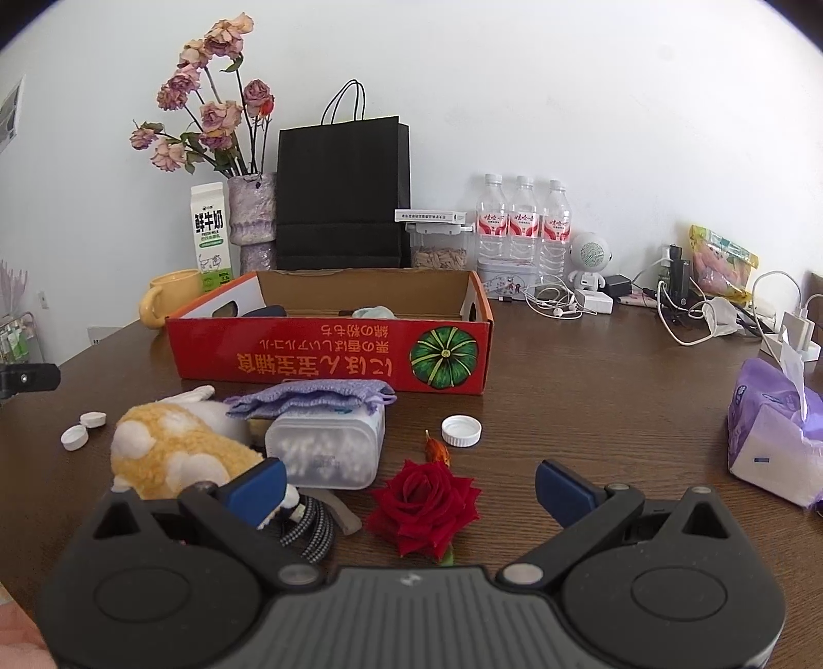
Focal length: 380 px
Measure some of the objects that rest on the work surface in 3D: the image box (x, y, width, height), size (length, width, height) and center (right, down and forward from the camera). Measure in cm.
red rose: [366, 460, 115, 101], [5.5, 4.2, 3.8], [0.6, 9.5, 18.7] cm

